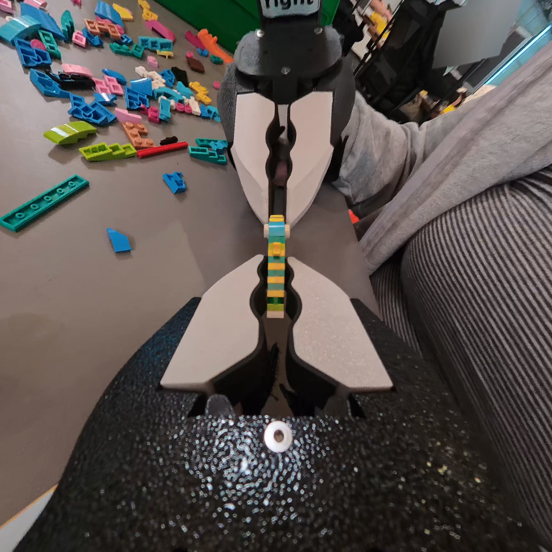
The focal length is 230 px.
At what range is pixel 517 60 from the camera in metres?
3.119

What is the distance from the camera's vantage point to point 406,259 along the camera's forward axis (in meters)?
0.251

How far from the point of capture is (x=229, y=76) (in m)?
0.160

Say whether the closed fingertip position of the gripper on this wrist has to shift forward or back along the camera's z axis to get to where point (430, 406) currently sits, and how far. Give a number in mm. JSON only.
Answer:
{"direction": "back", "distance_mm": 85}

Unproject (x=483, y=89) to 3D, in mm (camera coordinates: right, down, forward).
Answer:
(1635, -1467, 1823)

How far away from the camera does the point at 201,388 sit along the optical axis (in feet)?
0.206

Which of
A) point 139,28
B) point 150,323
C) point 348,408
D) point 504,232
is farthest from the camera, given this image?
point 139,28

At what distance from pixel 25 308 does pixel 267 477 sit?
0.420 feet

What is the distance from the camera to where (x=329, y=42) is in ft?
0.508

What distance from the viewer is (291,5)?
154 millimetres

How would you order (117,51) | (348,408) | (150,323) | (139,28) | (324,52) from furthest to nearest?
(139,28)
(117,51)
(324,52)
(150,323)
(348,408)

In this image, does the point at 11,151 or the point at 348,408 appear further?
the point at 11,151

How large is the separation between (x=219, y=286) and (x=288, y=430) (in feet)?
0.211

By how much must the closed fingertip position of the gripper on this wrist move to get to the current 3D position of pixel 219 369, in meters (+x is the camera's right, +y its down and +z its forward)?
(-0.017, 0.036, -0.077)

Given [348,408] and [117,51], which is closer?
[348,408]

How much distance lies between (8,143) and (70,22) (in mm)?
146

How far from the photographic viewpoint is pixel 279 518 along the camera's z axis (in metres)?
0.039

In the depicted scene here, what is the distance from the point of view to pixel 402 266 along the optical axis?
0.852 ft

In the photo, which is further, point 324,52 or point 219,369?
point 324,52

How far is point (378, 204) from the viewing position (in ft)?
1.116

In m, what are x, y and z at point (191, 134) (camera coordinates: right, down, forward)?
(-0.078, -0.131, 0.215)

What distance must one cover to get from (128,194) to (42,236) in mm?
53

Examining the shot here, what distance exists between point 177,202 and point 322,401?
163mm

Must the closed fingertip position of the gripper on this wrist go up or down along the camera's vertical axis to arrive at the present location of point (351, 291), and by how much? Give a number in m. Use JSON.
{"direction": "down", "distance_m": 0.025}

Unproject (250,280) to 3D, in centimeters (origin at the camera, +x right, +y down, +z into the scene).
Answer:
(-1.2, 0.2, 10.5)

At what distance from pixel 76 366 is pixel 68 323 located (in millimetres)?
21

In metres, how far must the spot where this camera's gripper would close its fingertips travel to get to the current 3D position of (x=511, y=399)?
0.191
